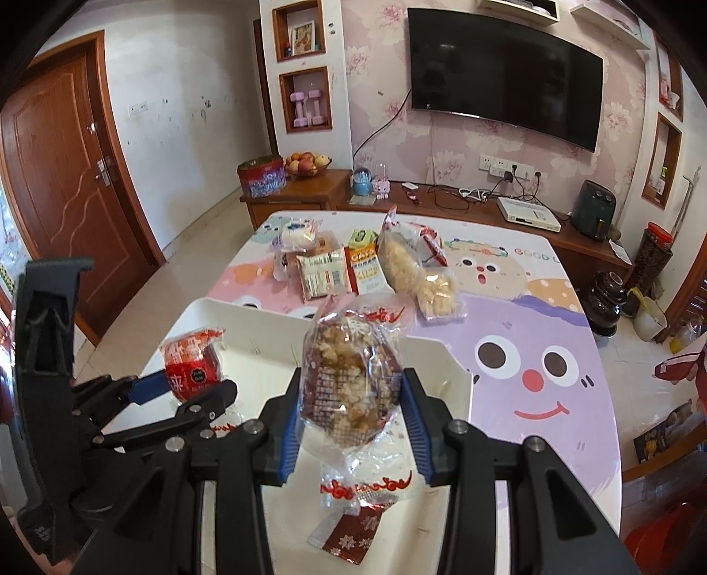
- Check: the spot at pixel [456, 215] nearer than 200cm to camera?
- yes
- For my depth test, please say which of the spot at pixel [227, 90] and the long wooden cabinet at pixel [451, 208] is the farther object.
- the spot at pixel [227, 90]
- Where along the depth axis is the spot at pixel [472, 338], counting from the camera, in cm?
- ~33.4cm
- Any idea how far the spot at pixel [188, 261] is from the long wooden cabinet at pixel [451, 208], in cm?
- ~181.8cm
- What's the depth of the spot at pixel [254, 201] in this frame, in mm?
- ~1225mm
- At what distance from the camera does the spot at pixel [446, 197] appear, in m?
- ~1.332m
